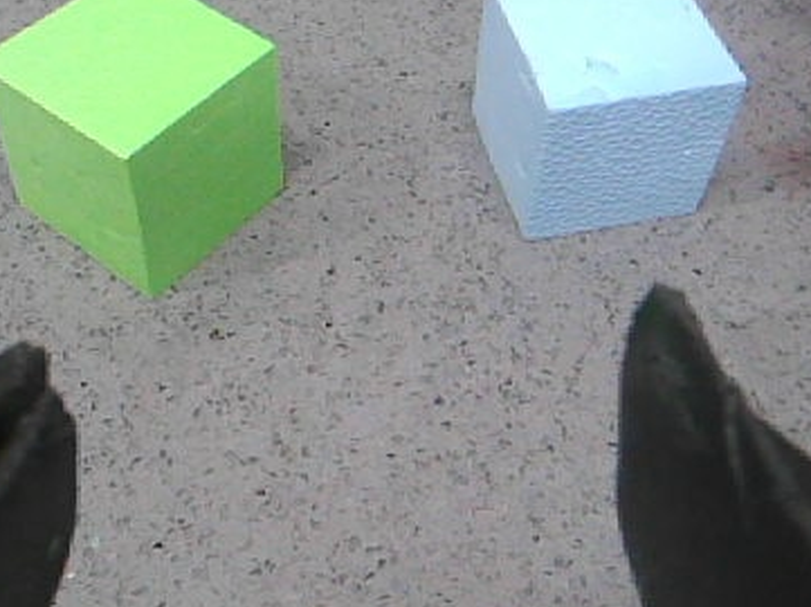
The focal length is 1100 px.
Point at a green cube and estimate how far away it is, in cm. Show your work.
Position in the image: (131, 100)
Endpoints: (51, 14), (236, 225)
Span in the image = sqrt((236 - 51)^2 + (225 - 14)^2) = 281 px
Physical span: about 8.3 cm
Depth = focal length * physical span / span in the image = 1100 * 8.3 / 281 = 32.5 cm
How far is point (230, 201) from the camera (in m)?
0.337
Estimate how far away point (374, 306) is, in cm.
33.1
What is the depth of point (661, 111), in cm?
31.8
